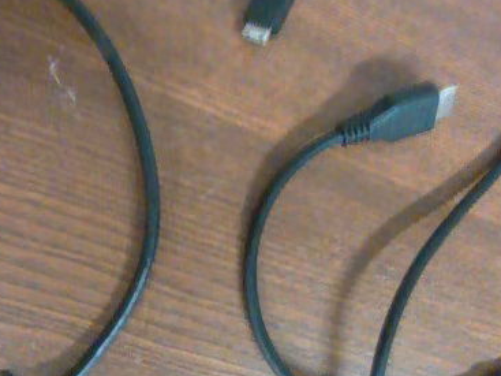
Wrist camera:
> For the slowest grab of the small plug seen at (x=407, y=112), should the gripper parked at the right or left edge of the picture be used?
Left
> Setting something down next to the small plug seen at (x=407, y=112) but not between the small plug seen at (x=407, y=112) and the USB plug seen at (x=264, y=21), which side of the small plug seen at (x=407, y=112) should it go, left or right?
Right
